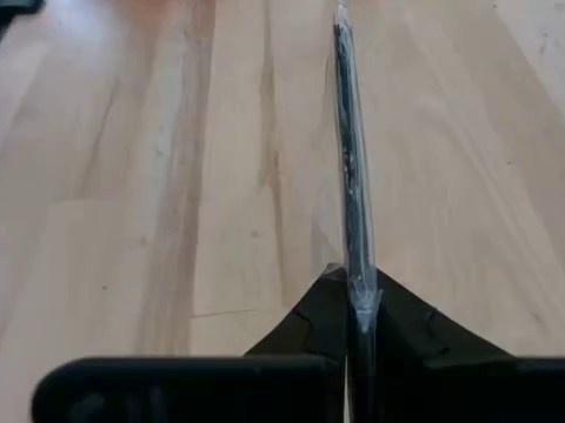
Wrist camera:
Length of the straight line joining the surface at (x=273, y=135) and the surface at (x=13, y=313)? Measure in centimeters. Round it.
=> 17cm.
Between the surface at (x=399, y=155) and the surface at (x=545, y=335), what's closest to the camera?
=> The surface at (x=545, y=335).
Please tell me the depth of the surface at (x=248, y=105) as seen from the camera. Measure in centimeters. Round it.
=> 27cm.
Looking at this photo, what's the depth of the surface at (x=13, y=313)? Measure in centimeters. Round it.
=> 21cm.
